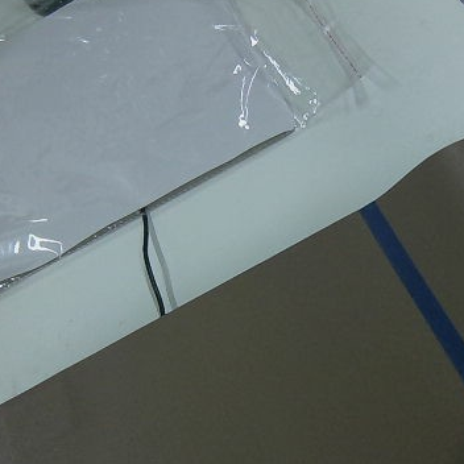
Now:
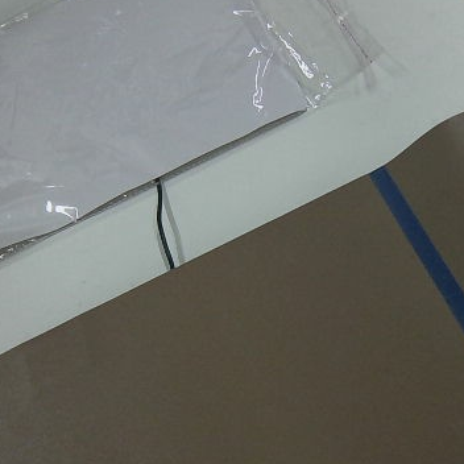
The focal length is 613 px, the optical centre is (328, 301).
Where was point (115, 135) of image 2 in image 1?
[97, 162]
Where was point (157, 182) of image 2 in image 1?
[142, 212]
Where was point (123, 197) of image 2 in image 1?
[107, 229]
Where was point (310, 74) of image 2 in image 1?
[297, 91]
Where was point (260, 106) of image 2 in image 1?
[246, 127]
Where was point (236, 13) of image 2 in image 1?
[218, 28]
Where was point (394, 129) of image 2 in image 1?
[387, 148]
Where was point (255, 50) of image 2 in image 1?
[239, 67]
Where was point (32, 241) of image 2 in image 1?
[16, 279]
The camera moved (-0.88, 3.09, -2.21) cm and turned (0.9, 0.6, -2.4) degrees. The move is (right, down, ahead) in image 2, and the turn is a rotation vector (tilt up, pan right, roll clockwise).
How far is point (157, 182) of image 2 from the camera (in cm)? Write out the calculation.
In image 1: (142, 212)
Lens distortion: small
Corrected for the turn = (142, 212) rotated by (-0.9, -0.6, 2.4) degrees = (139, 214)
Disparity in y = 214 − 182 = 32 px
Pixels from centre = 214 − 301 = -87 px
Depth = (focal length × move down − pixels from centre × move ahead) / disparity = (613 × 3.09 − (-87) × (-2.21)) / 32 = (1894.17 − 192.27) / 32 = 1701.9 / 32 = 53.2 cm
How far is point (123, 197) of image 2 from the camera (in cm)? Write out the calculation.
In image 1: (107, 229)
Lens distortion: small
Corrected for the turn = (107, 229) rotated by (-0.9, -0.6, 2.4) degrees = (103, 229)
Disparity in y = 229 − 197 = 32 px
Pixels from centre = 229 − 301 = -72 px
Depth = (focal length × move down − pixels from centre × move ahead) / disparity = (613 × 3.09 − (-72) × (-2.21)) / 32 = (1894.17 − 159.12) / 32 = 1735.05 / 32 = 54.2 cm
